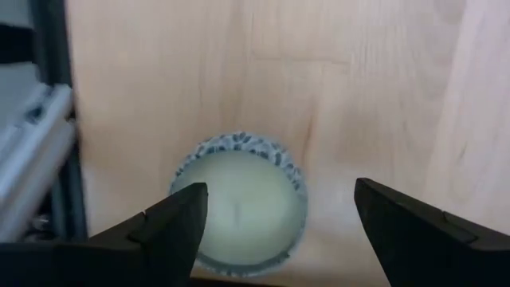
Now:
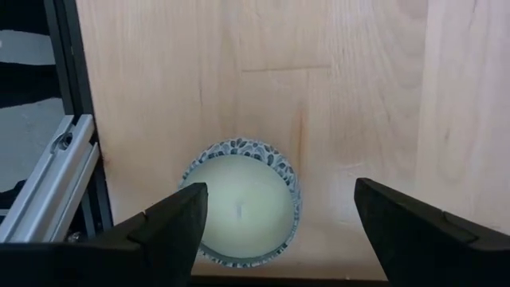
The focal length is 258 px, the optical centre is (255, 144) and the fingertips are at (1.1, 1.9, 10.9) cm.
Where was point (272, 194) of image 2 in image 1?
[277, 198]
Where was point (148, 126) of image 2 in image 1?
[137, 107]
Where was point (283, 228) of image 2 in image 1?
[285, 235]
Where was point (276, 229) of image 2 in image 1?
[277, 236]
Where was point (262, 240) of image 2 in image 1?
[260, 246]
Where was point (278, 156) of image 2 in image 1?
[286, 156]
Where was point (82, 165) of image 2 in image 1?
[55, 145]
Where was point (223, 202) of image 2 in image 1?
[220, 202]
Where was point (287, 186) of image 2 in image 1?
[295, 190]
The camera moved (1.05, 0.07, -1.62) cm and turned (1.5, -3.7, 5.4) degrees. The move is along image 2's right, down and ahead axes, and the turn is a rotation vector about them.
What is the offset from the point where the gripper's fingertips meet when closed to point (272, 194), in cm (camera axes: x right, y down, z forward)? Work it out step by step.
Same point in image 1: (277, 198)
Lens distortion: small
With the camera's turn undone = (277, 198) rotated by (-1.5, 3.7, -5.4) degrees = (299, 202)
Parallax in x = 299 - 272 = 27 px
Pixels from centre = 299 - 255 = 44 px
Depth = (focal length * move right - pixels from centre * move ahead) / parallax = (258 * 1.05 - 44 * (-1.62)) / 27 = (270.9 - (-71.28)) / 27 = 342.18 / 27 = 12.7 cm
Right of the camera = (x - centre x) * depth / focal length = (272 - 255) * 12.7 / 258 = 0.8 cm
Down from the camera = (y - centre y) * depth / focal length = (194 - 144) * 12.7 / 258 = 2.5 cm
Offset = (right, down, depth) - fingertips = (0.8, 2.5, 12.7) - (1.1, 1.9, 10.9) = (-0.3, 0.6, 1.8) cm
Between the fingers? maybe
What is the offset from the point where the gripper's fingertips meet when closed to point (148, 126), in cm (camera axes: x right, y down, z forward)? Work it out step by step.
Same point in image 1: (137, 107)
Lens distortion: small
With the camera's turn undone = (137, 107) rotated by (-1.5, 3.7, -5.4) degrees = (154, 125)
Parallax in x = 154 - 148 = 6 px, too small to triangulate
Depth by eye ~ 16.5 cm
Right of the camera = (x - centre x) * depth / focal length = (148 - 255) * 16.5 / 258 = -6.8 cm
Down from the camera = (y - centre y) * depth / focal length = (126 - 144) * 16.5 / 258 = -1.2 cm
Offset = (right, down, depth) - fingertips = (-6.8, -1.2, 16.5) - (1.1, 1.9, 10.9) = (-7.9, -3.1, 5.6) cm
Between the fingers? no
